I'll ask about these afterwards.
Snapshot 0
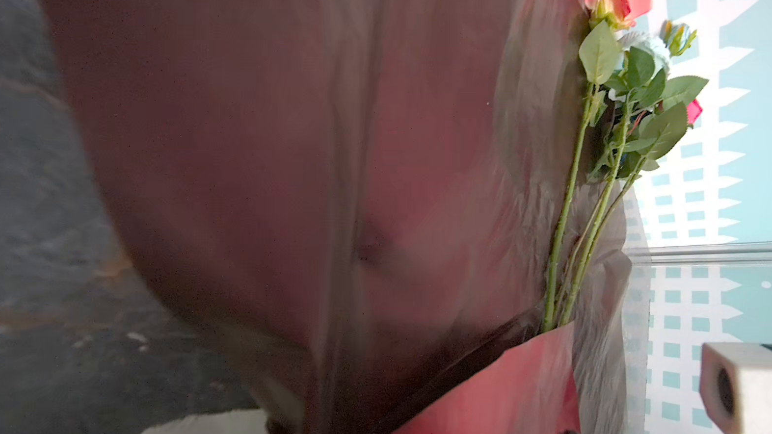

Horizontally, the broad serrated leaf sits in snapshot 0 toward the right.
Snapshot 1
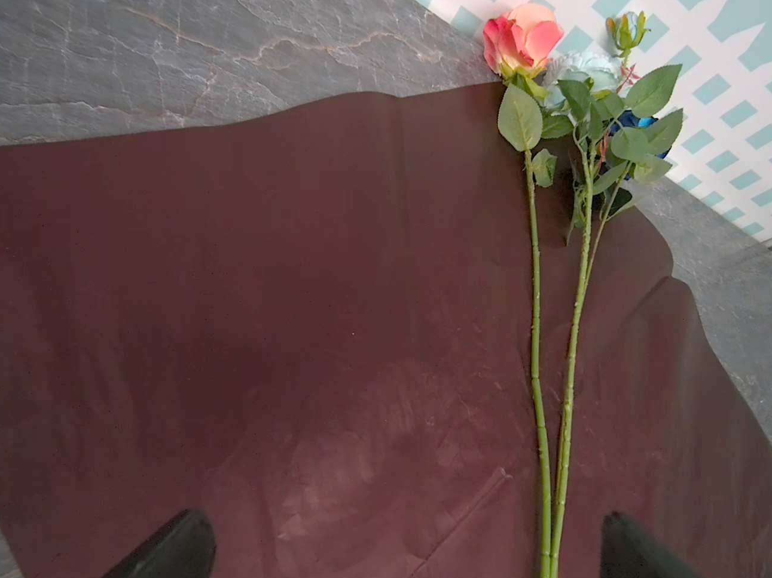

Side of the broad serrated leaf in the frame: right.
